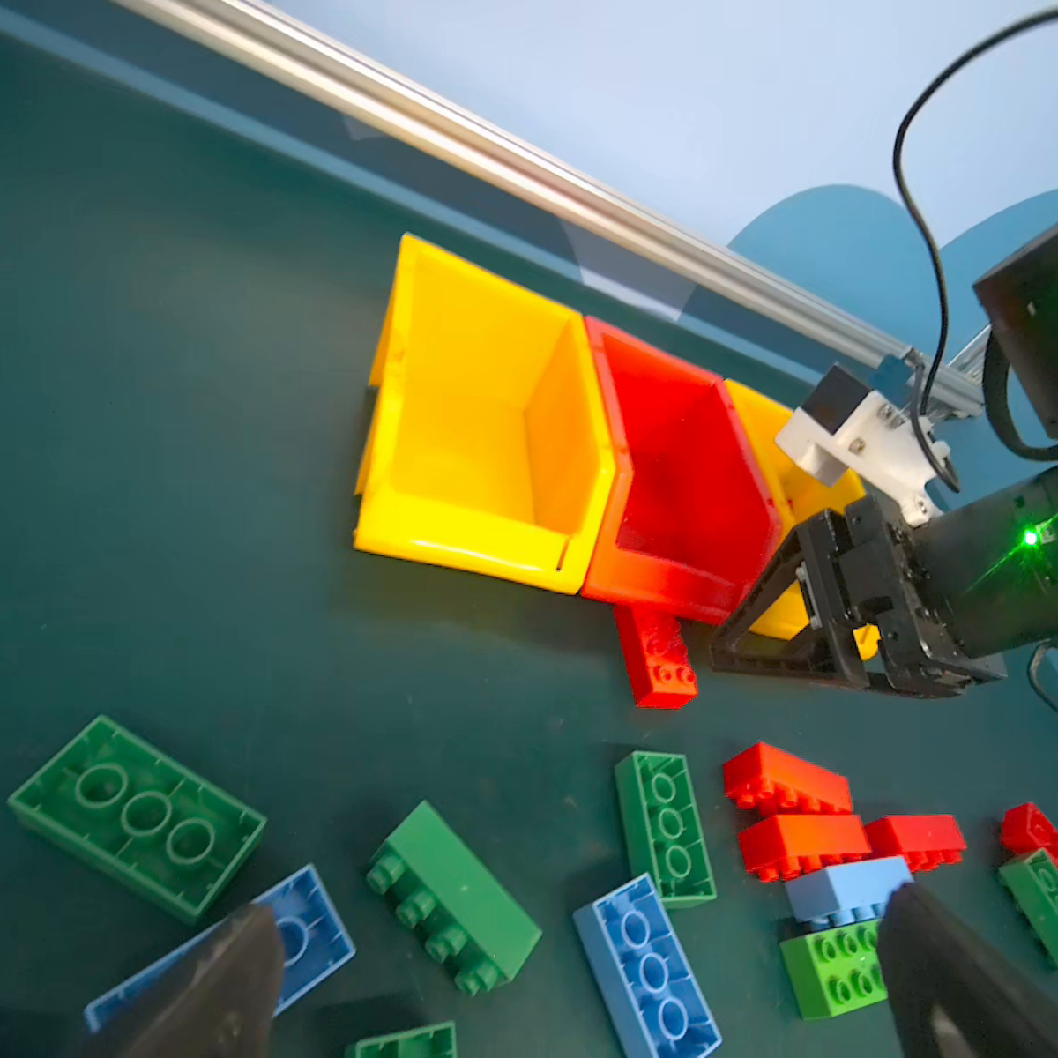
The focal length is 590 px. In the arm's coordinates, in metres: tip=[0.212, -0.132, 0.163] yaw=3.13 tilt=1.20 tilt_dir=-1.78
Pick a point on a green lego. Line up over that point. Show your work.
Green lego: at (655, 787)
Spot straight below the gripper: (348, 1020)
Error right in the image ≈ 0.125 m
Error up in the image ≈ 0.091 m
Image right, in the arm's axes = (cos(yaw), sin(yaw)) = (cos(3.13), sin(3.13)) = (-1.000, 0.012)
Image up, in the arm's axes = (-sin(yaw), cos(yaw)) = (-0.012, -1.000)
Move = error right × image right + error up × image up = 0.125 × (-1.000, 0.012) + 0.091 × (-0.012, -1.000) = (-0.126, -0.089) m
Goal = tip + move = (0.212, -0.132) + (-0.126, -0.089) = (0.086, -0.221) m
Length of the move = √((-0.126)² + (-0.089)²) = 0.154 m
Lined up before the move (within 0.02 m)? 0.154 ≥ 0.02, so no
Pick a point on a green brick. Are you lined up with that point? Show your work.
Green brick: at (115, 802)
Spot straight below the gripper: (348, 1020)
Error right in the image ≈ -0.088 m
Error up in the image ≈ 0.048 m
Image right, in the arm's axes = (cos(yaw), sin(yaw)) = (cos(3.13), sin(3.13)) = (-1.000, 0.012)
Image up, in the arm's axes = (-sin(yaw), cos(yaw)) = (-0.012, -1.000)
Move = error right × image right + error up × image up = -0.088 × (-1.000, 0.012) + 0.048 × (-0.012, -1.000) = (0.087, -0.049) m
Goal = tip + move = (0.212, -0.132) + (0.087, -0.049) = (0.299, -0.181) m
Length of the move = √(0.087² + (-0.049)²) = 0.100 m
Lined up (within 0.02 m)? 0.100 ≥ 0.02, so no
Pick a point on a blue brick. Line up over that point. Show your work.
Blue brick: at (661, 1016)
Spot straight below the gripper: (348, 1020)
Error right in the image ≈ 0.118 m
Error up in the image ≈ 0.004 m
Image right, in the arm's axes = (cos(yaw), sin(yaw)) = (cos(3.13), sin(3.13)) = (-1.000, 0.012)
Image up, in the arm's axes = (-sin(yaw), cos(yaw)) = (-0.012, -1.000)
Move = error right × image right + error up × image up = 0.118 × (-1.000, 0.012) + 0.004 × (-0.012, -1.000) = (-0.118, -0.003) m
Goal = tip + move = (0.212, -0.132) + (-0.118, -0.003) = (0.094, -0.135) m
Length of the move = √((-0.118)² + (-0.003)²) = 0.118 m
Lined up before the move (within 0.02 m)? 0.118 ≥ 0.02, so no
